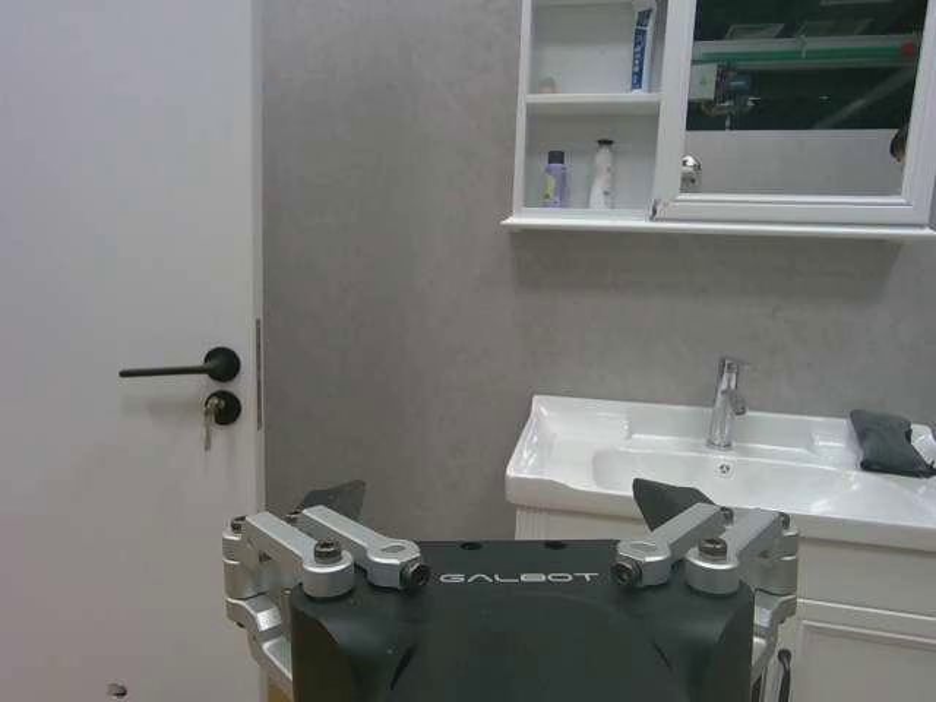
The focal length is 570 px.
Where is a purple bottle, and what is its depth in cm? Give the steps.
Pixel: (557, 174)
Endpoints: (555, 151), (555, 206)
Size in pixels = 206 - 151 = 55 px
True size ≈ 11.4 cm
Depth = focal length · true size / size in pixels = 570 · 11.4 / 55 = 118.1 cm
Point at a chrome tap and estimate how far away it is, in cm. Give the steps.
Pixel: (729, 402)
Endpoints: (723, 447), (737, 358)
Size in pixels = √((737 - 723)² + (447 - 358)²) = 90 px
True size ≈ 18.8 cm
Depth = focal length · true size / size in pixels = 570 · 18.8 / 90 = 119.1 cm
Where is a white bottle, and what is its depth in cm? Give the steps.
Pixel: (603, 179)
Endpoints: (601, 139), (601, 208)
Size in pixels = 208 - 139 = 69 px
True size ≈ 14.1 cm
Depth = focal length · true size / size in pixels = 570 · 14.1 / 69 = 116.5 cm
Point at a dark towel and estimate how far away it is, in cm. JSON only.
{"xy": [888, 452], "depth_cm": 105.5}
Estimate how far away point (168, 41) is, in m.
0.767
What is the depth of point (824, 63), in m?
1.026
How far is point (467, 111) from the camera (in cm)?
124.2
